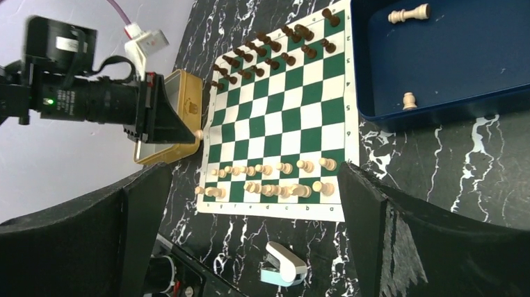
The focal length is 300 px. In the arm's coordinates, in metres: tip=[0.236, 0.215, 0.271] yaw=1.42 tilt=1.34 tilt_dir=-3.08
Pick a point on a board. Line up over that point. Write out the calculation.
Board: pixel (283, 114)
Where the gripper would land: (420, 213)
Error right in the picture ≈ -0.176 m
Error up in the picture ≈ 0.173 m
Picture right, in the arm's axes = (cos(yaw), sin(yaw)) = (cos(1.42), sin(1.42)) = (0.150, 0.989)
Picture up, in the arm's axes = (-sin(yaw), cos(yaw)) = (-0.989, 0.150)
Move = error right × picture right + error up × picture up = -0.176 × (0.150, 0.989) + 0.173 × (-0.989, 0.150) = (-0.197, -0.148) m
New position = tip + move = (0.236, 0.215) + (-0.197, -0.148) = (0.039, 0.067) m
Distance to move = √((-0.197)² + (-0.148)²) = 0.246 m
Lined up before moving (within 0.02 m)? 0.246 ≥ 0.02, so no
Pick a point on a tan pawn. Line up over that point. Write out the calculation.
Tan pawn: pixel (323, 187)
Where the gripper would land: (420, 213)
Error right in the picture ≈ -0.110 m
Error up in the picture ≈ 0.044 m
Picture right, in the arm's axes = (cos(yaw), sin(yaw)) = (cos(1.42), sin(1.42)) = (0.150, 0.989)
Picture up, in the arm's axes = (-sin(yaw), cos(yaw)) = (-0.989, 0.150)
Move = error right × picture right + error up × picture up = -0.110 × (0.150, 0.989) + 0.044 × (-0.989, 0.150) = (-0.060, -0.102) m
New position = tip + move = (0.236, 0.215) + (-0.060, -0.102) = (0.176, 0.113) m
Distance to move = √((-0.060)² + (-0.102)²) = 0.118 m
Lined up before moving (within 0.02 m)? 0.118 ≥ 0.02, so no
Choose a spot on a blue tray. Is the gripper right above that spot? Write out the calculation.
Blue tray: pixel (475, 57)
Where the gripper would land: (420, 213)
Error right in the picture ≈ 0.089 m
Error up in the picture ≈ 0.157 m
Picture right, in the arm's axes = (cos(yaw), sin(yaw)) = (cos(1.42), sin(1.42)) = (0.150, 0.989)
Picture up, in the arm's axes = (-sin(yaw), cos(yaw)) = (-0.989, 0.150)
Move = error right × picture right + error up × picture up = 0.089 × (0.150, 0.989) + 0.157 × (-0.989, 0.150) = (-0.142, 0.112) m
New position = tip + move = (0.236, 0.215) + (-0.142, 0.112) = (0.094, 0.327) m
Distance to move = √((-0.142)² + 0.112²) = 0.181 m
Lined up (within 0.02 m)? 0.181 ≥ 0.02, so no
